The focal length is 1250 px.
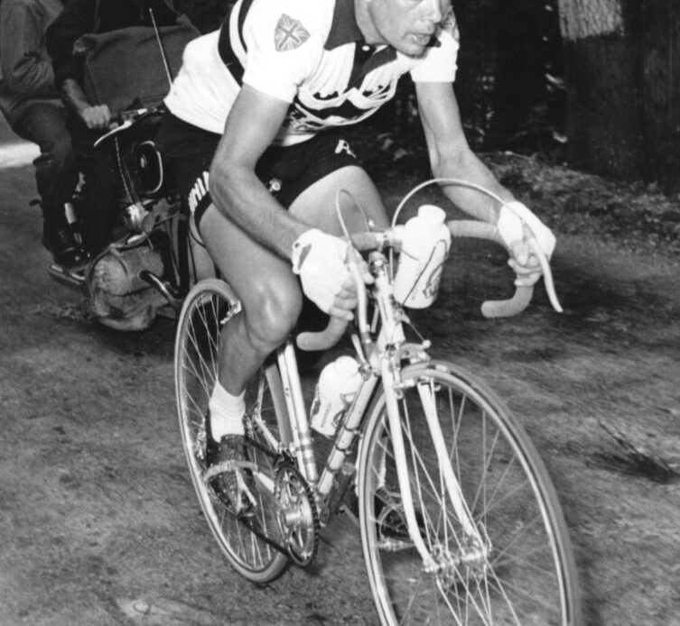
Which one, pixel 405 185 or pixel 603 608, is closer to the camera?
pixel 603 608

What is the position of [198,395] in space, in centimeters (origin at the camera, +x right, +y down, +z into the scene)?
(-60, 35, 529)

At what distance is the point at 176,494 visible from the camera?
15.8ft

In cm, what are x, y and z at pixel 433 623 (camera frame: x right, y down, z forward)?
(28, 93, 376)

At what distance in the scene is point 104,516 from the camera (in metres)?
4.65

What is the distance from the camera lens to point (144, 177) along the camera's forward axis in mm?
5754

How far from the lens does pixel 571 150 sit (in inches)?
349

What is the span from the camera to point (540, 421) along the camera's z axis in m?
5.24

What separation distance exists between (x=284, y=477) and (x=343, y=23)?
1.38 meters

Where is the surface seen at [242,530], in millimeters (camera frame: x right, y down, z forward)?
(-349, 781, 4488)

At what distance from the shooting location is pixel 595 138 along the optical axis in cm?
860

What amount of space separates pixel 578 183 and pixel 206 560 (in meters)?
5.09

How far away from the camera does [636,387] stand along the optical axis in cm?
554

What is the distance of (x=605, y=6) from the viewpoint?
26.9 ft

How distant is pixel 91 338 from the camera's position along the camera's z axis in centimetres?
668

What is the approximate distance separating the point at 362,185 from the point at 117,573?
154cm

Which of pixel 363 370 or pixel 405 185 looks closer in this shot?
pixel 363 370

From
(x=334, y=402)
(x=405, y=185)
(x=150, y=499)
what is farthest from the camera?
(x=405, y=185)

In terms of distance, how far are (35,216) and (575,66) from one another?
13.1ft

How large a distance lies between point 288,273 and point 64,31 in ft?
11.2

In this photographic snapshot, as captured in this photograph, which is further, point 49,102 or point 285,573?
point 49,102

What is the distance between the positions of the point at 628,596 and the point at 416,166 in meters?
6.15

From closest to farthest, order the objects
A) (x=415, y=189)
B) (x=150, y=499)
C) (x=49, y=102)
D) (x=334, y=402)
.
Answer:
(x=415, y=189) → (x=334, y=402) → (x=150, y=499) → (x=49, y=102)
